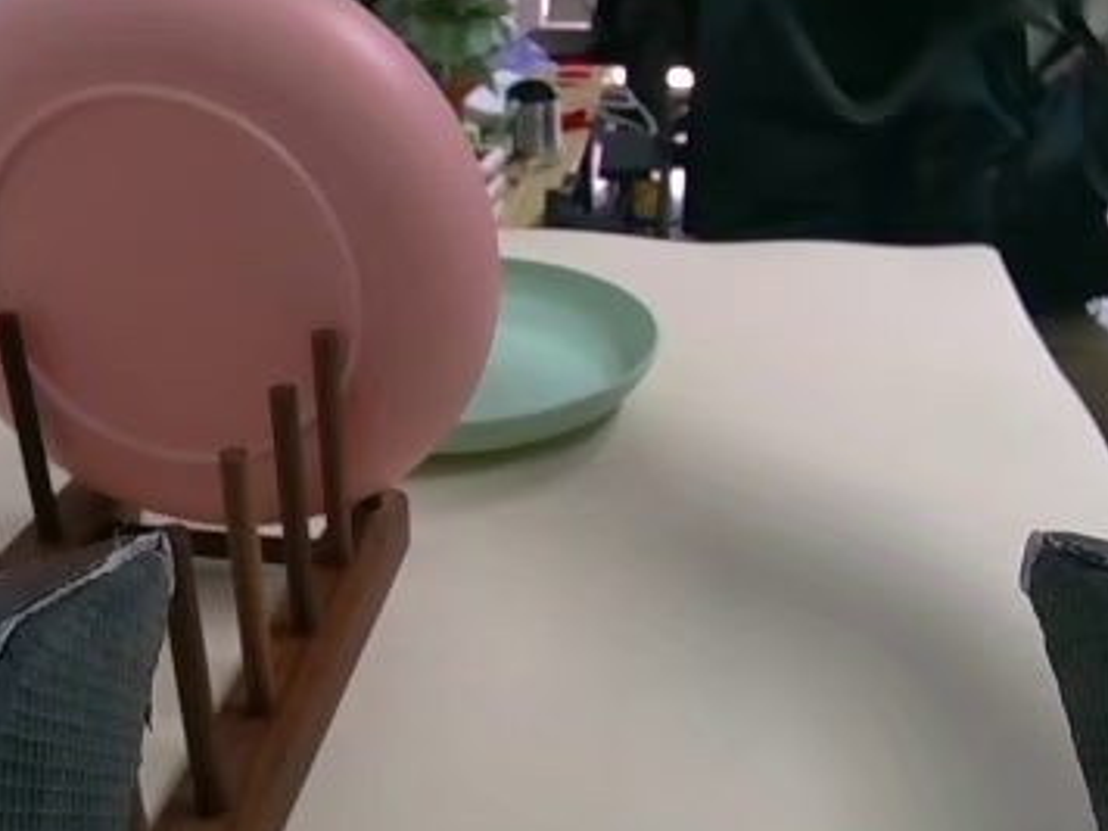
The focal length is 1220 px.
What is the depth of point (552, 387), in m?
0.535
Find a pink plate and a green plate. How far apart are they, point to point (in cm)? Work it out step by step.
Pink plate: at (178, 154), depth ≈ 32.5 cm
Green plate: at (571, 353), depth ≈ 56.7 cm
Difference across the image ≈ 12.5 cm
Depth difference = 56.7 - 32.5 = 24.2 cm
Distance = √(difference across the image² + depth difference²) = √(12.5² + 24.2²) = 27.2 cm
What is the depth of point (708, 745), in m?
0.330
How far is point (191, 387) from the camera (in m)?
0.361
